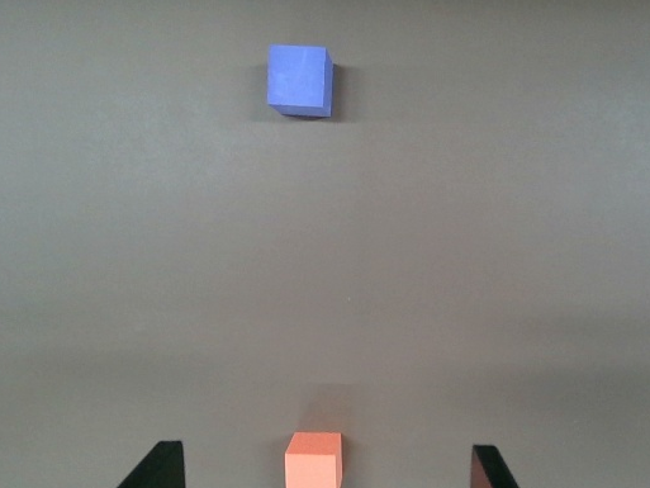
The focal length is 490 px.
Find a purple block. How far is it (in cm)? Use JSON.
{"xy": [300, 79], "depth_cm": 51.0}
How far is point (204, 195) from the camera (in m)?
0.597
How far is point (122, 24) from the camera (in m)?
0.573
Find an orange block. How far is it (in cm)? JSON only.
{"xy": [314, 468], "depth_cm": 57.5}
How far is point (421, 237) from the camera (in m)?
0.589
